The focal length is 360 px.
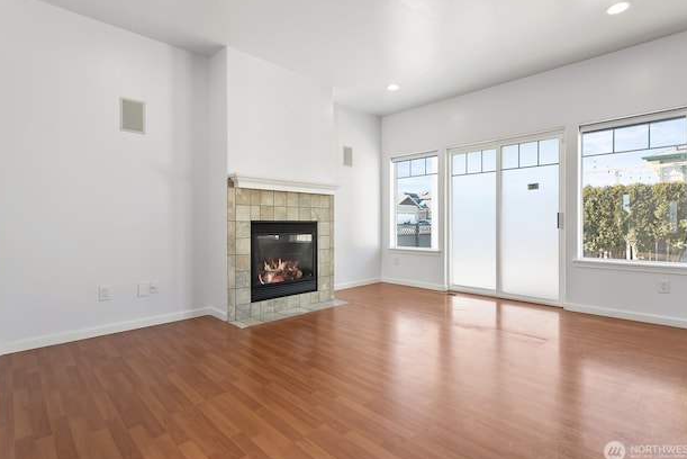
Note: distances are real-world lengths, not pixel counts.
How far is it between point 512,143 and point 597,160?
1.05 m

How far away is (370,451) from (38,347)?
10.1 feet

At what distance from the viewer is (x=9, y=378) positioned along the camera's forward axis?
251 cm

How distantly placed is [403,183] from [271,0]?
3.83 meters

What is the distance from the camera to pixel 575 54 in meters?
3.98

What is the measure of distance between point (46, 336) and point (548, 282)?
5.43 metres

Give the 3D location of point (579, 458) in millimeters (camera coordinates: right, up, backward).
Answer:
(1073, -1039, -1613)

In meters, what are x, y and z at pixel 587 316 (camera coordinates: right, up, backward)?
(2.77, -0.99, -4.02)

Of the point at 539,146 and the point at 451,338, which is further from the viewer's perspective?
the point at 539,146

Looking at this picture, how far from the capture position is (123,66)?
11.6 feet

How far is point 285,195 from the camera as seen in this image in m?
4.41

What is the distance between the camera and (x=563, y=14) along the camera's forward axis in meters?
3.19

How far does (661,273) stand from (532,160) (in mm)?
1906

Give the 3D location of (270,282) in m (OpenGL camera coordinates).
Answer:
(-0.88, -0.65, -4.33)

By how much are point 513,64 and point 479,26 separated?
3.71 ft

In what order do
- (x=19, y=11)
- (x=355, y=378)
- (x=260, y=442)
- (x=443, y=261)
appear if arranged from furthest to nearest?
(x=443, y=261) > (x=19, y=11) > (x=355, y=378) > (x=260, y=442)

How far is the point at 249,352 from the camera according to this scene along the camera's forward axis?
2.99 m

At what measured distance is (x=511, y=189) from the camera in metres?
4.95

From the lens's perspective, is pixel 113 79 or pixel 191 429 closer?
pixel 191 429

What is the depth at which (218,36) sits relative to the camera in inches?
144

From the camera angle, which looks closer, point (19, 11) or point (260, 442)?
point (260, 442)

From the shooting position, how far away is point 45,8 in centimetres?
313

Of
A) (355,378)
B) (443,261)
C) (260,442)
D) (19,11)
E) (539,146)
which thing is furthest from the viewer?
(443,261)
